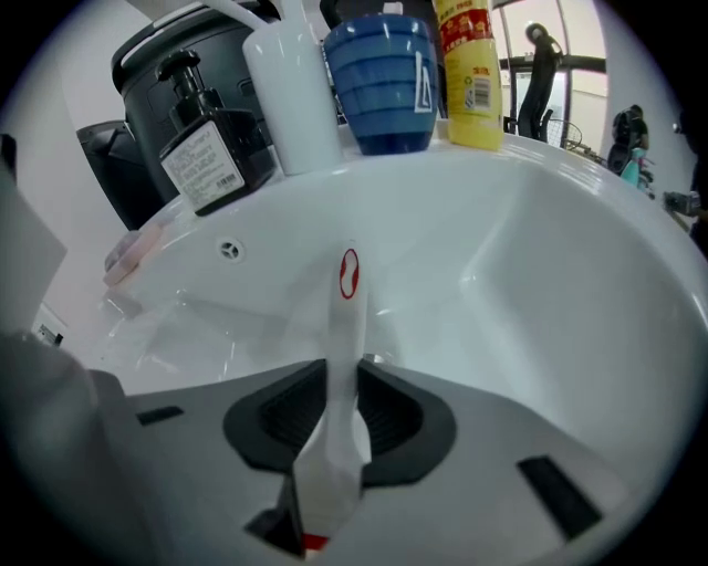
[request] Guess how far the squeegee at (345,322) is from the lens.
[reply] In this image, the depth of the squeegee at (345,322) is roughly 11.1 cm.
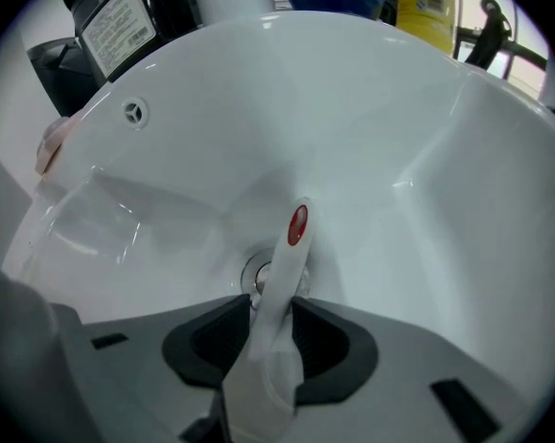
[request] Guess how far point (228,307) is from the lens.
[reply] In this image, the depth of point (228,307) is roughly 8.2 cm.
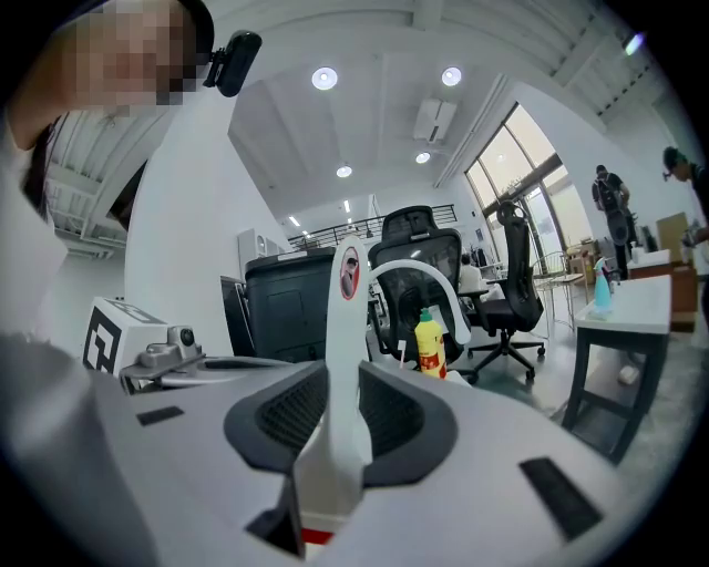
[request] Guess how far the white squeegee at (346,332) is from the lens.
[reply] In this image, the depth of the white squeegee at (346,332) is roughly 10.8 cm.
